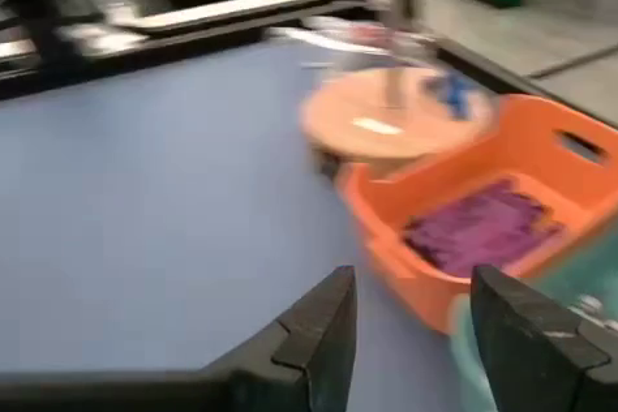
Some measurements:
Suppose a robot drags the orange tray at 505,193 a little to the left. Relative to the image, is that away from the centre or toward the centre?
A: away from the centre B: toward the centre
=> B
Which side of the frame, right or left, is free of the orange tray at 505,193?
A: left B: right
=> A
